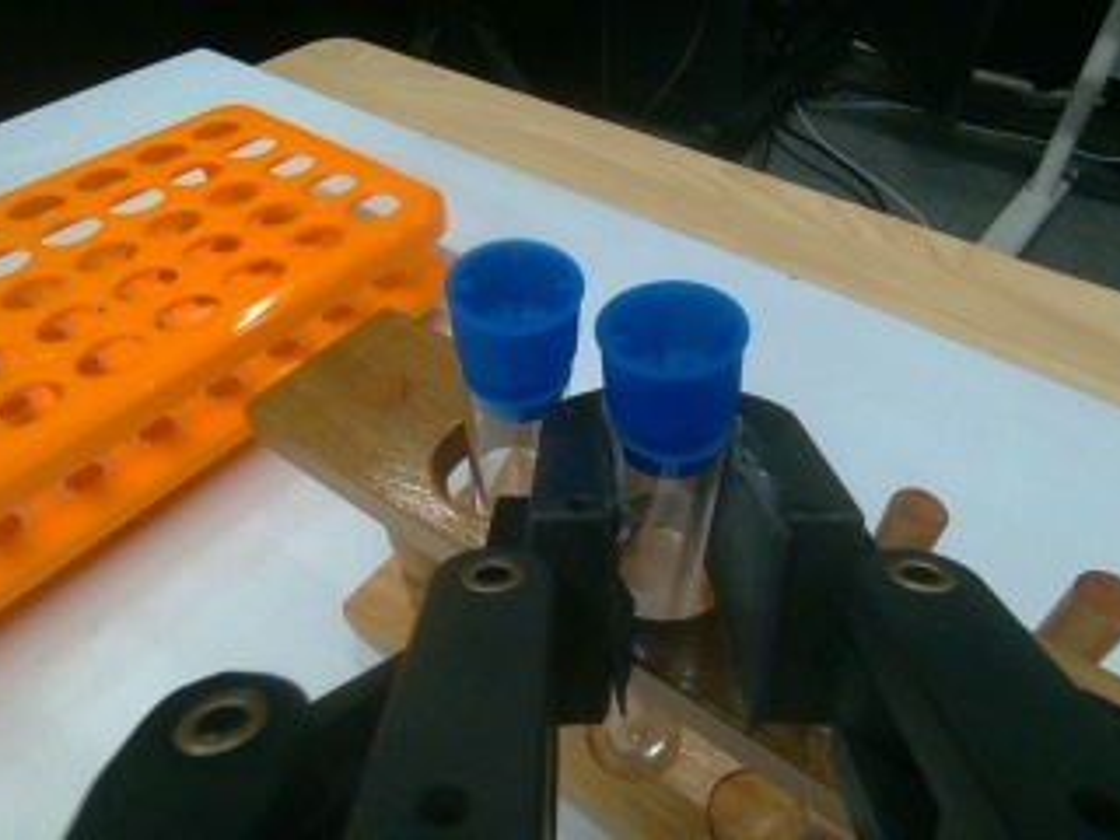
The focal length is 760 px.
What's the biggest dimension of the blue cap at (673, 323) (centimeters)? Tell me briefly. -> 1.8 centimetres.
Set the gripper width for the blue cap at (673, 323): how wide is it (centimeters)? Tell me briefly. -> Approximately 1.2 centimetres.
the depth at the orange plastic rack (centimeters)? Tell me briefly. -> 21.1 centimetres from the camera.
